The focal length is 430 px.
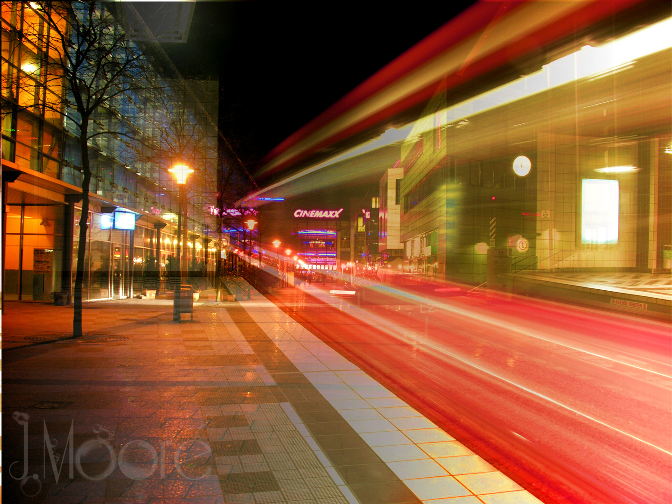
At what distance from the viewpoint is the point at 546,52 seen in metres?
24.6

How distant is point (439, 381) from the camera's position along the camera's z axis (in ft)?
24.5

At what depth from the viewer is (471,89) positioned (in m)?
33.0

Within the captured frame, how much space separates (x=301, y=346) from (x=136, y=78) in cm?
1269

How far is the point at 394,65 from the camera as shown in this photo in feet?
37.4

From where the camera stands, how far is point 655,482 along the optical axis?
160 inches

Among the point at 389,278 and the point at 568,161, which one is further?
the point at 389,278

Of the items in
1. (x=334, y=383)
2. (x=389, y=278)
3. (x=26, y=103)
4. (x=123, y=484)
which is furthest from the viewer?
(x=389, y=278)

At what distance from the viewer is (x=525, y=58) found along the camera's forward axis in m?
25.8

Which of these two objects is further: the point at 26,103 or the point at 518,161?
the point at 518,161

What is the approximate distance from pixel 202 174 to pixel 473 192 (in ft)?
66.4

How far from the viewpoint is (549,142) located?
28.3 m

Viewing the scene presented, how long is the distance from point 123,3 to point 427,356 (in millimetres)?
14482

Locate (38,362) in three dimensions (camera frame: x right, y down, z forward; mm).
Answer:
(-5292, 1972, 7668)

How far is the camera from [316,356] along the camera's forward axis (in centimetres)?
909

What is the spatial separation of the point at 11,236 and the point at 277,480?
19.9m

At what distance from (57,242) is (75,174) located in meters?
3.13

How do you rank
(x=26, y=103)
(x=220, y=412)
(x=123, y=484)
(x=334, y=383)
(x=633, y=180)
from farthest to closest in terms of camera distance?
1. (x=633, y=180)
2. (x=26, y=103)
3. (x=334, y=383)
4. (x=220, y=412)
5. (x=123, y=484)

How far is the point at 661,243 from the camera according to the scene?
21.2 meters

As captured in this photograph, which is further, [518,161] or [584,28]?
[518,161]

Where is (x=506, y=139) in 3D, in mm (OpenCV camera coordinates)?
(12983, -8579, 32812)

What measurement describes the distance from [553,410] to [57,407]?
6.58 meters

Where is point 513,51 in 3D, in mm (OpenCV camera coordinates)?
(10688, -12125, 26016)
